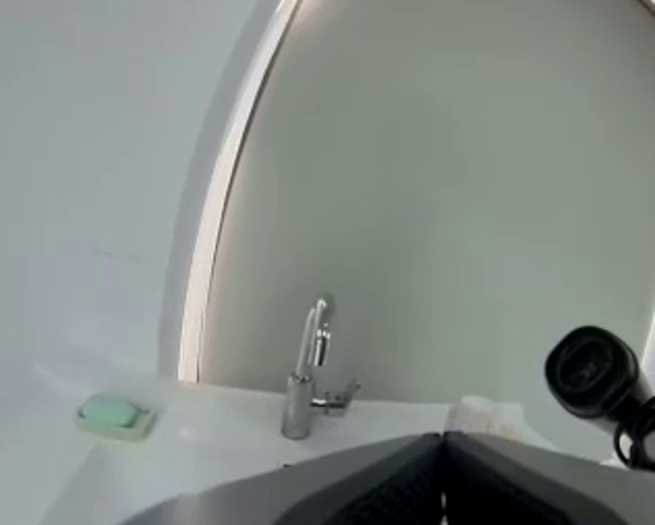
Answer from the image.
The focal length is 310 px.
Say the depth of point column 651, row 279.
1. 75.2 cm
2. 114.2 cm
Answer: 1. 75.2 cm
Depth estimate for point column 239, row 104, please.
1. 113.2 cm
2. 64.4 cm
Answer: 2. 64.4 cm
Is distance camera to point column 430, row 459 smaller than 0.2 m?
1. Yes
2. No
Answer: 1. Yes
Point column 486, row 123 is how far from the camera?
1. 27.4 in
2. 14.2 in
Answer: 1. 27.4 in
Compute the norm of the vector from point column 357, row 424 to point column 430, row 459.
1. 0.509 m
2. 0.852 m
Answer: 1. 0.509 m
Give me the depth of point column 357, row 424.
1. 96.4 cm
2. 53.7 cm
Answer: 2. 53.7 cm
